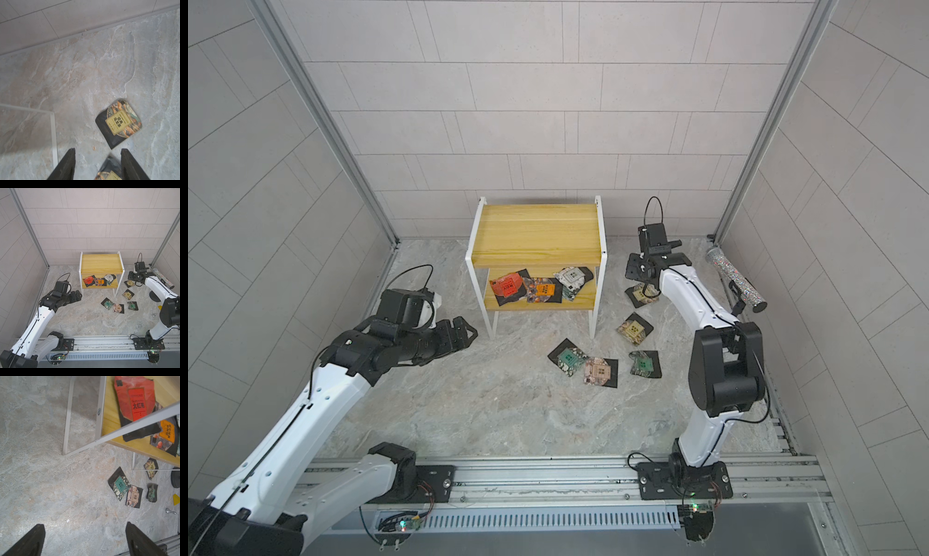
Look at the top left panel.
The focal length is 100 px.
(1) Let me know the depth of the tan bag at x=118, y=123.
Solution: The tan bag at x=118, y=123 sits about 24.3 cm away.
(2) For alignment with the tan bag at x=118, y=123, what lateral step should the arm take?
Solution: Something like 4.9 cm to the right.
